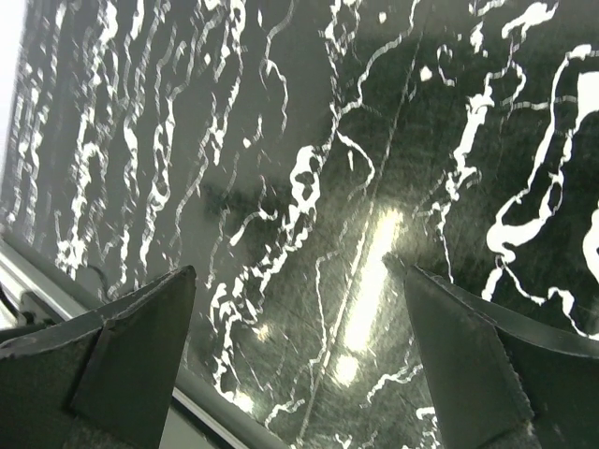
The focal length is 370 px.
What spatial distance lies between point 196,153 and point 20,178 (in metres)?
0.369

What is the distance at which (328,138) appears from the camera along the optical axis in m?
0.241

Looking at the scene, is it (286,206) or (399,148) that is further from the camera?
(286,206)

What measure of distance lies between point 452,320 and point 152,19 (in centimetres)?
38.8

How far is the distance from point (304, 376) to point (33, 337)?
19.3cm

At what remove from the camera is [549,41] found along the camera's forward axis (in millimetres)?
176

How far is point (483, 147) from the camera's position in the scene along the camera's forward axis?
0.190 meters

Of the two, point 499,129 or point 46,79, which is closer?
point 499,129

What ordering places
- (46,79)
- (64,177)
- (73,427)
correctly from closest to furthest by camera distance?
1. (73,427)
2. (64,177)
3. (46,79)

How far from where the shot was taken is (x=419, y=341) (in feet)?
0.443

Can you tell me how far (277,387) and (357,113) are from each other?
0.195 metres

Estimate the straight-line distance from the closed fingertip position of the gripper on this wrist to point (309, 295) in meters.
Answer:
0.101

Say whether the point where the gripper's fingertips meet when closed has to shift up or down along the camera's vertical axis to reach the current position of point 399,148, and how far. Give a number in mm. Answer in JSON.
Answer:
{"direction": "up", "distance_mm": 67}

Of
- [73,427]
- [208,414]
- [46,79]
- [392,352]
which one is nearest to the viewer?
[73,427]

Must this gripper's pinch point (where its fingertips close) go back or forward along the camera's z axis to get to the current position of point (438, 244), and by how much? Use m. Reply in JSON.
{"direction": "forward", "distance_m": 0.052}

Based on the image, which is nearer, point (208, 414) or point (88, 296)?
point (208, 414)

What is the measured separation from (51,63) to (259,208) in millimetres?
406

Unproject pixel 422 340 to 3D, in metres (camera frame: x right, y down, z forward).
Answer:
(0.043, 0.040, 0.131)

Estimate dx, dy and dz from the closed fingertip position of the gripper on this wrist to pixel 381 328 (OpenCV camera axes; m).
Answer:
(0.048, 0.040, 0.069)

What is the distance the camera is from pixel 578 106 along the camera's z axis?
0.169 meters

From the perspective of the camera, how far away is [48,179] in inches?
18.32

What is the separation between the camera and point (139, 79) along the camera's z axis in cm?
36.1

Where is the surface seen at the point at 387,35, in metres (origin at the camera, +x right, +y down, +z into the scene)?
(0.051, -0.118, 0.221)

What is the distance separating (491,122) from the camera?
189 millimetres

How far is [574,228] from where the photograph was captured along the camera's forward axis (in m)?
0.168

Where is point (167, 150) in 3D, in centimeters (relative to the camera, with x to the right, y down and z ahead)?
(-12.4, -7.2, 33.4)

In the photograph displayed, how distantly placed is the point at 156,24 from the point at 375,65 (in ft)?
0.796
